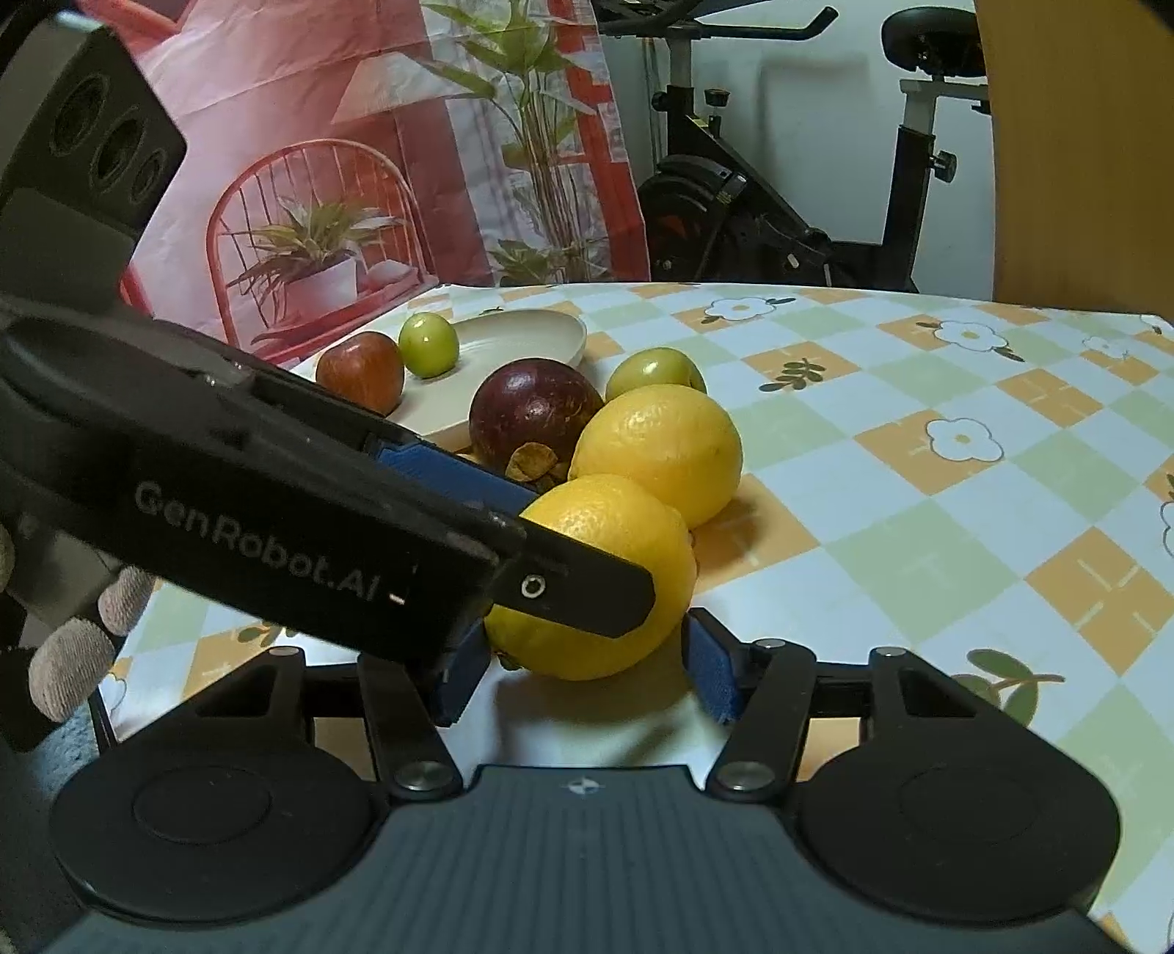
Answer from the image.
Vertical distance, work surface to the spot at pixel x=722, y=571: 0 millimetres
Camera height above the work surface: 138 millimetres
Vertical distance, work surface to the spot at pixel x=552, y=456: 30 millimetres
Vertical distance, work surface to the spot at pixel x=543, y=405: 47 millimetres
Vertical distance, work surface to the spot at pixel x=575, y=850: 84 millimetres
